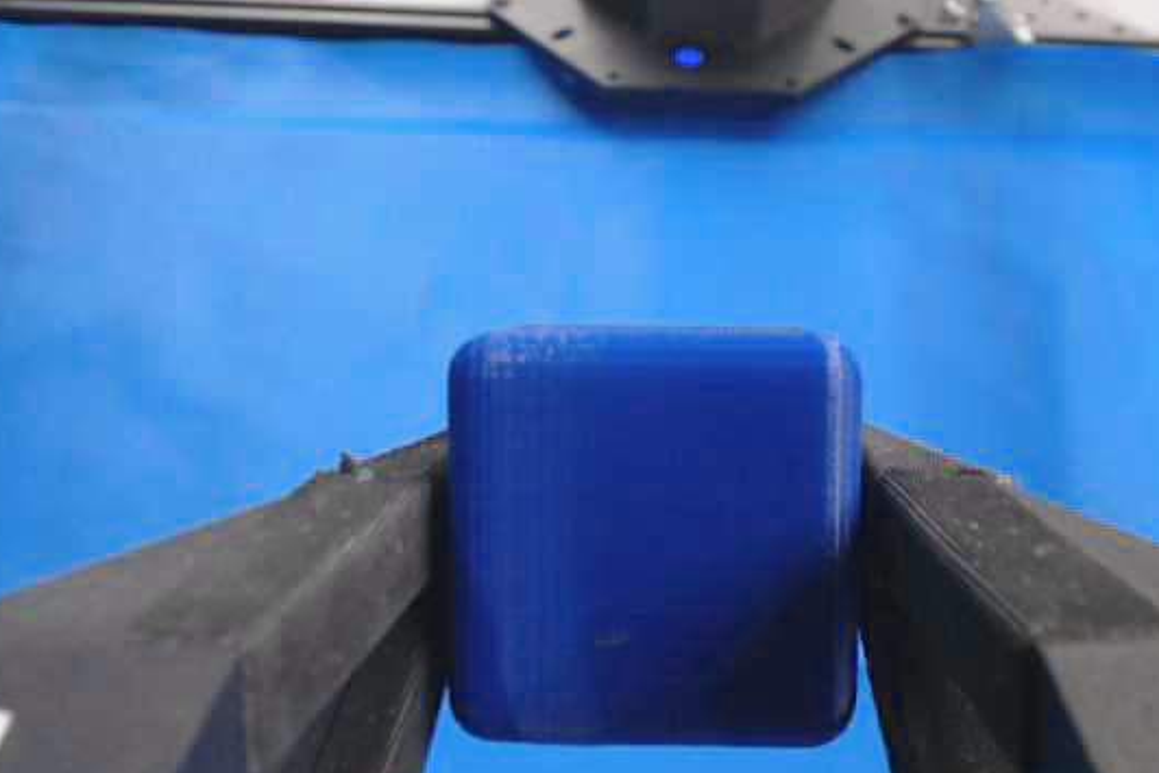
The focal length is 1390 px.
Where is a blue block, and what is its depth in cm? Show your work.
Position in the image: (654, 534)
Opposite edges: (655, 329), (655, 743)
Span in pixels = 743 - 329 = 414 px
Physical span ≈ 4.2 cm
Depth = focal length × physical span / span in pixels = 1390 × 4.2 / 414 = 14.1 cm
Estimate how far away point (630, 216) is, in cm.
57.7
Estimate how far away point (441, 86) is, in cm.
62.5
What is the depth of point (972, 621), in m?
0.112
